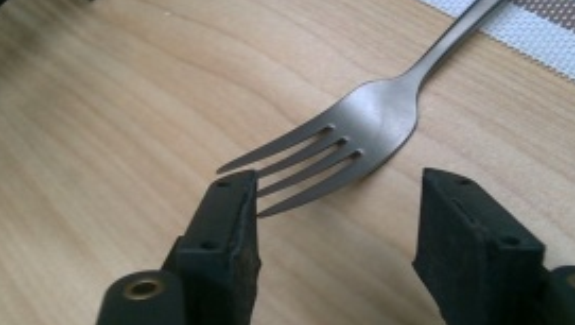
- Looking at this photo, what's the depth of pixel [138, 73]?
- 0.16 meters
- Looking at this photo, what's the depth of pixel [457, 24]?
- 0.14 meters
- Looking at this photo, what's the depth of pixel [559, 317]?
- 0.06 meters
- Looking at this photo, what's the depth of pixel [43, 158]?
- 0.15 meters
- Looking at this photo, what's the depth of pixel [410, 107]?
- 0.14 meters
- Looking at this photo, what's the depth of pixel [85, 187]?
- 0.15 meters
